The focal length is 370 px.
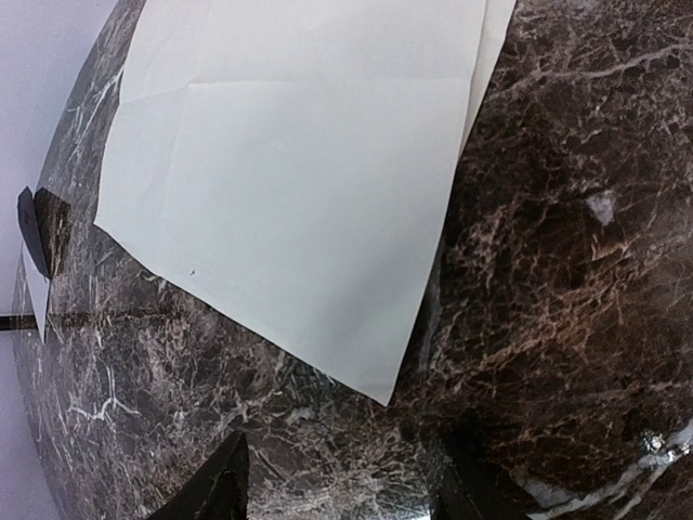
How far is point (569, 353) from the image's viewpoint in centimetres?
7.7

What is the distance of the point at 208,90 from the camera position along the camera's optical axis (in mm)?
159

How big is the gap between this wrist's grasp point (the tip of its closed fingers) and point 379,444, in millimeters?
19

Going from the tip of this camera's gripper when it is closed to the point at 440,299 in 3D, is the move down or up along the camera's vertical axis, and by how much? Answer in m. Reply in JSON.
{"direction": "up", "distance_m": 0.042}

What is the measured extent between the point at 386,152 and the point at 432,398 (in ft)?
0.237

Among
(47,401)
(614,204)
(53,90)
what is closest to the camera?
(614,204)

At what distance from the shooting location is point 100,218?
23.6cm

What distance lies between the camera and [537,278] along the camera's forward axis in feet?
0.270

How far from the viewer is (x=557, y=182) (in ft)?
0.260

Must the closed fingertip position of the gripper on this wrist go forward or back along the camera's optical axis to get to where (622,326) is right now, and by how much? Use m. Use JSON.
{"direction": "back", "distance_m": 0.024}

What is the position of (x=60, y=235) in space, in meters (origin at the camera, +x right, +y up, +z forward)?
(-0.290, 0.027, 0.315)

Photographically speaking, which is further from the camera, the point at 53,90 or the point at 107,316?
the point at 53,90

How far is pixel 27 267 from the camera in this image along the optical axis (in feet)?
1.431

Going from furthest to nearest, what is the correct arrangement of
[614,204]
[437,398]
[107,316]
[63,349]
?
[63,349] → [107,316] → [437,398] → [614,204]

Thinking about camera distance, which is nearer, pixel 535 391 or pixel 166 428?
pixel 535 391

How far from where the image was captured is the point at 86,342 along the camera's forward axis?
0.260 metres

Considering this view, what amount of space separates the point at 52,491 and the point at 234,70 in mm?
875

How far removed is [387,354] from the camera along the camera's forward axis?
0.106 meters

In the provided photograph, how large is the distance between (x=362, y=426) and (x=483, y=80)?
0.109 meters

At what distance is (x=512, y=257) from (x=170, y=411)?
0.181 metres

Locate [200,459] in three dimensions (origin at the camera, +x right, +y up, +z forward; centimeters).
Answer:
(-6.9, -10.1, 16.2)

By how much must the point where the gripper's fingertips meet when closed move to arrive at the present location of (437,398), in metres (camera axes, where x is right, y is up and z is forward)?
(0.028, 0.014, 0.003)

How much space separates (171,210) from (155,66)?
0.348 ft

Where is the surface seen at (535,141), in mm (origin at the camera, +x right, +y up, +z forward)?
(51, 31, 82)

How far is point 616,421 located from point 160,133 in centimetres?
23.1

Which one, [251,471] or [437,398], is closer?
[437,398]

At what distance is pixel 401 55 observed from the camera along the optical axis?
0.338ft
